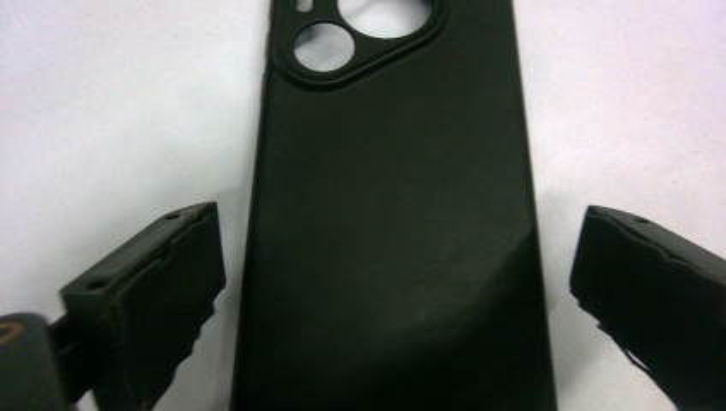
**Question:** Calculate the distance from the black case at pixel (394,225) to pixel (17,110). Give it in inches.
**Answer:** 4.7 inches.

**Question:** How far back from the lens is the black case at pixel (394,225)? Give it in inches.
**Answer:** 3.8 inches.

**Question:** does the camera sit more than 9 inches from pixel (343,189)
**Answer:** No.

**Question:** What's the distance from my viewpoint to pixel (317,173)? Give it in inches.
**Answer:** 3.9 inches.

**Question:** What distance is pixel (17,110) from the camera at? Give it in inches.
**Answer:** 4.4 inches.

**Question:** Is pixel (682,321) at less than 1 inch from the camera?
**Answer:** No.

